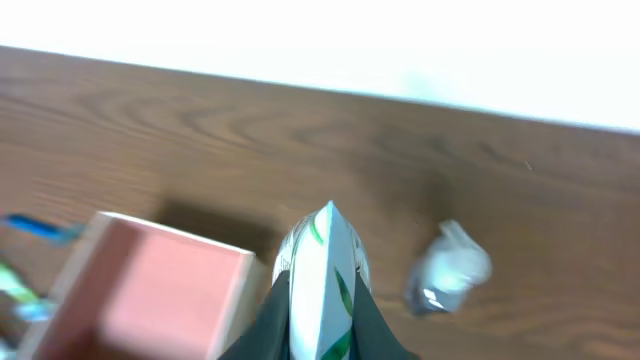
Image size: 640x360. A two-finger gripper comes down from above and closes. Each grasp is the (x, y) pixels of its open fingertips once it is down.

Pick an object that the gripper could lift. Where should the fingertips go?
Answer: [[418, 257], [498, 279]]

